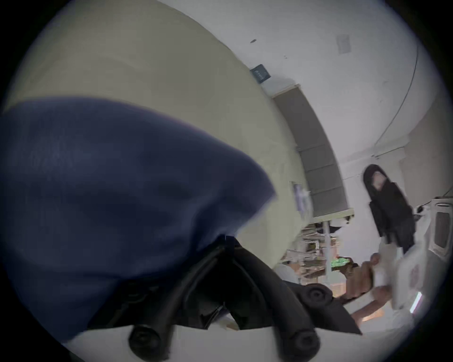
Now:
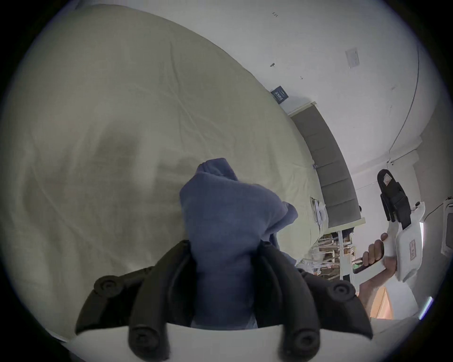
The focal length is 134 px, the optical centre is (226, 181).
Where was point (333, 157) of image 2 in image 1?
[318, 140]
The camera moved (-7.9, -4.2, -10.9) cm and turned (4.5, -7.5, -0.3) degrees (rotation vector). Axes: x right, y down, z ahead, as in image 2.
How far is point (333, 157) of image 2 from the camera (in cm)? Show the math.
In image 1: (318, 140)
Lens distortion: too large to triangulate
Depth by eye ≈ 84.4 cm
